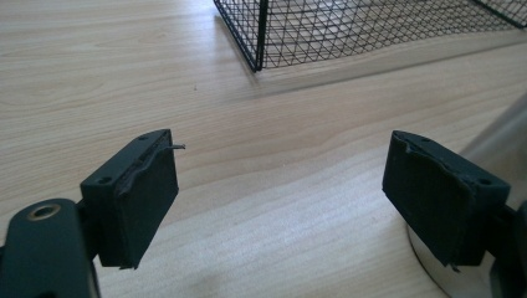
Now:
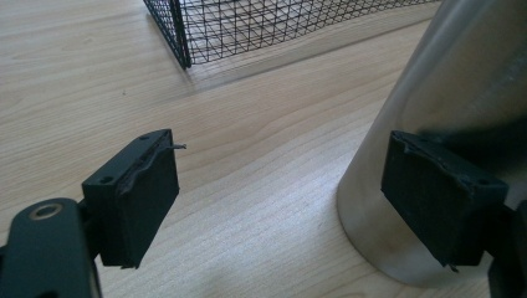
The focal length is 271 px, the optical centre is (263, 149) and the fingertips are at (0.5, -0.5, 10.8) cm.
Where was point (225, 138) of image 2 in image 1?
[293, 144]
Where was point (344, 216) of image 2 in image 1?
[413, 238]
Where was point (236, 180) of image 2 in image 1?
[304, 187]
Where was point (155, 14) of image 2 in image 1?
[226, 16]
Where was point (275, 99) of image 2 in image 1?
[341, 112]
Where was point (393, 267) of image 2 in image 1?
[462, 294]
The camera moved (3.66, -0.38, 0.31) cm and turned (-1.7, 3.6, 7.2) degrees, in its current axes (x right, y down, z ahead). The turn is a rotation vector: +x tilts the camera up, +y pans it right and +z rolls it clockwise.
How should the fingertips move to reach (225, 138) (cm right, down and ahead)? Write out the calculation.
Same point in image 1: (293, 144)
Lens distortion: small
Without the rotation = (293, 144) rotated by (1.7, -3.6, -7.2) degrees = (275, 133)
Shift in x = 275 - 225 = 50 px
Pixels from centre = 275 - 263 = 12 px
Depth = (focal length × move right - pixels from centre × move ahead) / shift = (271 × 3.66 - 12 × 0.31) / 50 = (991.86 - 3.72) / 50 = 988.14 / 50 = 19.8 cm
Right of the camera = (x - centre x) × depth / focal length = (225 - 263) × 19.8 / 271 = -2.8 cm
Down from the camera = (y - centre y) × depth / focal length = (138 - 149) × 19.8 / 271 = -0.8 cm
From the fingertips = (right, down, depth) - fingertips = (-2.8, -0.8, 19.8) - (0.5, -0.5, 10.8) = (-3.3, -0.3, 9.0) cm
Would closing now pinch that exact spot? no
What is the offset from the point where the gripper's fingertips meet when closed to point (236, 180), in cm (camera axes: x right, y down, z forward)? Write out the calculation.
Same point in image 1: (304, 187)
Lens distortion: small
Without the rotation = (304, 187) rotated by (1.7, -3.6, -7.2) degrees = (291, 174)
Shift in x = 291 - 236 = 55 px
Pixels from centre = 291 - 263 = 28 px
Depth = (focal length × move right - pixels from centre × move ahead) / shift = (271 × 3.66 - 28 × 0.31) / 55 = (991.86 - 8.68) / 55 = 983.18 / 55 = 17.9 cm
Right of the camera = (x - centre x) × depth / focal length = (236 - 263) × 17.9 / 271 = -1.8 cm
Down from the camera = (y - centre y) × depth / focal length = (180 - 149) × 17.9 / 271 = 2.0 cm
From the fingertips = (right, down, depth) - fingertips = (-1.8, 2.0, 17.9) - (0.5, -0.5, 10.8) = (-2.3, 2.5, 7.1) cm
Would closing now pinch that exact spot? no
